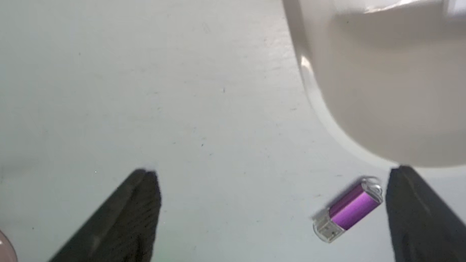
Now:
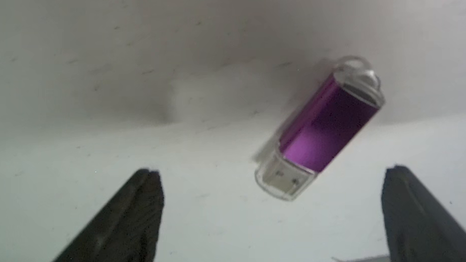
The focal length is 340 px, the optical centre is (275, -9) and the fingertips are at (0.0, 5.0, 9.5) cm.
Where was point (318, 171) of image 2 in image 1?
[346, 229]
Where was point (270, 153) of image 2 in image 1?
[322, 216]
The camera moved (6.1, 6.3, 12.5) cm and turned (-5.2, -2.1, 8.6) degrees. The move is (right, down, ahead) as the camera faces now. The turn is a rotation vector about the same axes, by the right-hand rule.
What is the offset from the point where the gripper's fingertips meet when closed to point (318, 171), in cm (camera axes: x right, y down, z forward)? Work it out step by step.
Same point in image 1: (346, 229)
Lens distortion: small, but non-square pixels can throw off triangulation
Depth by eye ≈ 11.1 cm
Right of the camera ≈ 1.4 cm
Down from the camera ≈ 5.5 cm
From the fingertips = (right, down, depth) - fingertips = (1.4, 5.5, 11.1) - (0.0, 5.0, 9.5) = (1.4, 0.5, 1.6) cm
Between the fingers? maybe
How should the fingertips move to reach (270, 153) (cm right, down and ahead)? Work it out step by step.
Same point in image 1: (322, 216)
Lens distortion: small
With the camera's turn undone = (322, 216) rotated by (5.2, 2.1, -8.6) degrees = (361, 166)
Parallax in x = 361 - 270 = 91 px
Pixels from centre = 361 - 275 = 86 px
Depth = (focal length * move right - pixels from centre * move ahead) / parallax = (340 * 6.1 - 86 * 12.5) / 91 = (2074 - 1075) / 91 = 999 / 91 = 11.0 cm
Right of the camera ≈ -0.2 cm
Down from the camera ≈ 4.9 cm
From the fingertips = (right, down, depth) - fingertips = (-0.2, 4.9, 11.0) - (0.0, 5.0, 9.5) = (-0.2, -0.1, 1.5) cm
Between the fingers? maybe
